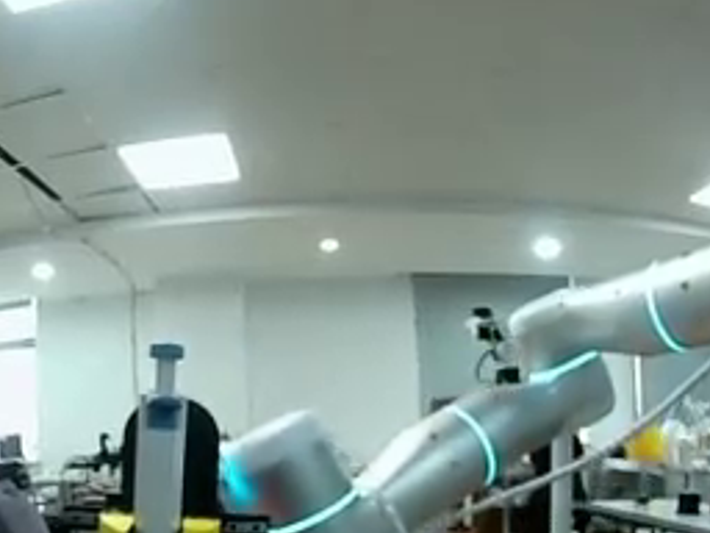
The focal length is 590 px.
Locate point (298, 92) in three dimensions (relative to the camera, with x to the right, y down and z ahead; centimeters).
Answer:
(-24.0, -84.3, 273.9)

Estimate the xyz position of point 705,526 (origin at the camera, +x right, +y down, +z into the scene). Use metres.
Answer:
(1.303, 0.798, 1.701)

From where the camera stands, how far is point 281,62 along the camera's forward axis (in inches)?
97.27

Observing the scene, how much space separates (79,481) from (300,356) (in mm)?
2288

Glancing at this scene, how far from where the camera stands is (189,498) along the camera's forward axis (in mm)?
328

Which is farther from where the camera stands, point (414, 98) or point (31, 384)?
point (31, 384)

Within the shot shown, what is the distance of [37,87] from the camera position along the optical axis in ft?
7.41

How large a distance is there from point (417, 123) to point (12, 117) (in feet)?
6.59

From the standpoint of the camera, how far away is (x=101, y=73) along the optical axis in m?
2.30

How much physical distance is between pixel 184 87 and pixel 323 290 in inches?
126.60

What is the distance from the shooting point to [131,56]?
88.07 inches

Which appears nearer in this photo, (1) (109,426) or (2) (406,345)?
(1) (109,426)

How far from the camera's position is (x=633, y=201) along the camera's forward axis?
4.06 meters

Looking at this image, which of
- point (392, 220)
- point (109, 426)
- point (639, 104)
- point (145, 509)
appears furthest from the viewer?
point (109, 426)

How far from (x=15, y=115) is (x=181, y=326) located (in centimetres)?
313.5

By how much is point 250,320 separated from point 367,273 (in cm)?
117.8

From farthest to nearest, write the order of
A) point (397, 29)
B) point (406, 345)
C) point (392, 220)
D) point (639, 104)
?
point (406, 345), point (392, 220), point (639, 104), point (397, 29)

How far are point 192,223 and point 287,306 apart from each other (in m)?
1.71

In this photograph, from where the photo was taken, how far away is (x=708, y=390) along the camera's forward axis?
5.65 meters

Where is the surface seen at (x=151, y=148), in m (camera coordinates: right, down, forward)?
(-1.038, -0.673, 2.981)

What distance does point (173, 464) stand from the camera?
0.28 metres

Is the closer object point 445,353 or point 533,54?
point 533,54

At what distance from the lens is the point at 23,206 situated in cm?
342.0
